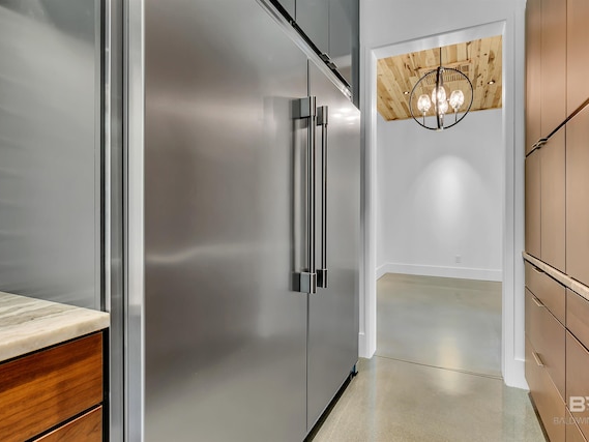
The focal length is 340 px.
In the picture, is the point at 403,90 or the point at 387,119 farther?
the point at 387,119

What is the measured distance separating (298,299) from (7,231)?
0.99 meters

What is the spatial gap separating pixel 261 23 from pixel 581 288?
142cm

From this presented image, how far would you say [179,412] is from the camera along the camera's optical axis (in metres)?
0.86

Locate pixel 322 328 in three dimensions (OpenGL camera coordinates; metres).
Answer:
(0.14, -0.55, -1.70)

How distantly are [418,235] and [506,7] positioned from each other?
14.0 feet

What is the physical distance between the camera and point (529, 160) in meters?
1.96

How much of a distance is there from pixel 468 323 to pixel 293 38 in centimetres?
320

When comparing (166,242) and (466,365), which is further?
(466,365)

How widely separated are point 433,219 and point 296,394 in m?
5.15

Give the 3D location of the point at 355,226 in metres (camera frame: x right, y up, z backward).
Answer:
(0.41, -0.03, -2.20)

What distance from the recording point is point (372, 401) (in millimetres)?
2002

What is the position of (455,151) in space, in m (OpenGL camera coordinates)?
(2.81, 1.20, -5.71)

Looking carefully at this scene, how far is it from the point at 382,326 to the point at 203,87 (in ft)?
9.92

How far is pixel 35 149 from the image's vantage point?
864 millimetres

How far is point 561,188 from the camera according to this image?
133 cm

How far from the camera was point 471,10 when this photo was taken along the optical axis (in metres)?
2.25

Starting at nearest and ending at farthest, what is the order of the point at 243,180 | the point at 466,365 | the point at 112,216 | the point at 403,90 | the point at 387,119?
the point at 112,216, the point at 243,180, the point at 466,365, the point at 403,90, the point at 387,119

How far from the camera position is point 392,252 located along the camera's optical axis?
619 centimetres

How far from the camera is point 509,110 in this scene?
7.14ft

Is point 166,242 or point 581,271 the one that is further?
point 581,271

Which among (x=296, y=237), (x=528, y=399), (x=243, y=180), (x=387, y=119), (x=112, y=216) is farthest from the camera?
(x=387, y=119)

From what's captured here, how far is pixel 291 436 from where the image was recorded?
4.63 feet
